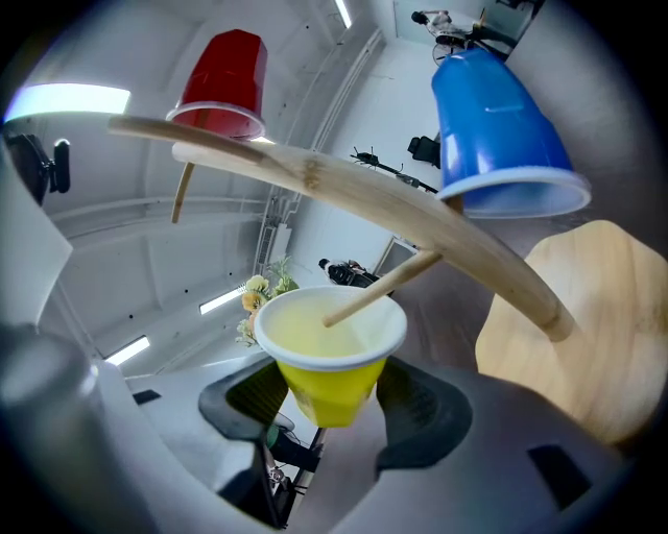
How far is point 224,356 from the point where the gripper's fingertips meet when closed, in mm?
3955

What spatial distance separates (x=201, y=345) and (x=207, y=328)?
1.299 feet

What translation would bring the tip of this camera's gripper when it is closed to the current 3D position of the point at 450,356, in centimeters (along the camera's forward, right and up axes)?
(4.7, 15.0, -4.9)

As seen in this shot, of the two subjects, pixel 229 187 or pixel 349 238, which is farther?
pixel 349 238

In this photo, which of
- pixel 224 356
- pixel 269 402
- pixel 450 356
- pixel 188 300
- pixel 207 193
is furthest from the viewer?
pixel 224 356

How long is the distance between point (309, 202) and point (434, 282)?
140.48 inches

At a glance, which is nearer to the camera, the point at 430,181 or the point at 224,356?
the point at 430,181

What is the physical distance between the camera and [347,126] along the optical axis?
256.8 centimetres

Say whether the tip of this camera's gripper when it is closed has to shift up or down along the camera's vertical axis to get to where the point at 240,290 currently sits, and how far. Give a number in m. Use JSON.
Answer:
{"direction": "down", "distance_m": 0.278}

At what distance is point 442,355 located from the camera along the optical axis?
0.169 meters

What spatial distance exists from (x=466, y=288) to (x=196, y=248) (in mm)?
3172

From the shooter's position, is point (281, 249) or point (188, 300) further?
point (281, 249)

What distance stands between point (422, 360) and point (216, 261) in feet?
11.242

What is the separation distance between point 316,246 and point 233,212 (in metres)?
1.900

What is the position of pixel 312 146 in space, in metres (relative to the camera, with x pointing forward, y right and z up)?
(2.441, -0.387, 2.336)

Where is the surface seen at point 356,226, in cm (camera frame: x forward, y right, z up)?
(317.9, 47.3, 95.9)

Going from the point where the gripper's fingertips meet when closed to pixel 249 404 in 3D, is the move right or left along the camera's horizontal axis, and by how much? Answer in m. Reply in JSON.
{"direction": "left", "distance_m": 0.035}

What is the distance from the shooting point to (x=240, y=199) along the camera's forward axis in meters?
2.434

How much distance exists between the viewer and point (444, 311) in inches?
8.54

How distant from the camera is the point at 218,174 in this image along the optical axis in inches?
77.27

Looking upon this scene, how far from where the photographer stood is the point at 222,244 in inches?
103.03

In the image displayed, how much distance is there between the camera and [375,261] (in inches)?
127.29

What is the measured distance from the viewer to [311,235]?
360.2 centimetres

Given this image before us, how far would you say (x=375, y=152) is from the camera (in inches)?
101.42

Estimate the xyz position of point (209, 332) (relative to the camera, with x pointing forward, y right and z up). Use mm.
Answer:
(2719, -2628, -1251)

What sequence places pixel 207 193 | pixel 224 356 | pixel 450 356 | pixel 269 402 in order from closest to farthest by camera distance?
pixel 269 402, pixel 450 356, pixel 207 193, pixel 224 356

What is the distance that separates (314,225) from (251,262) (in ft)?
5.817
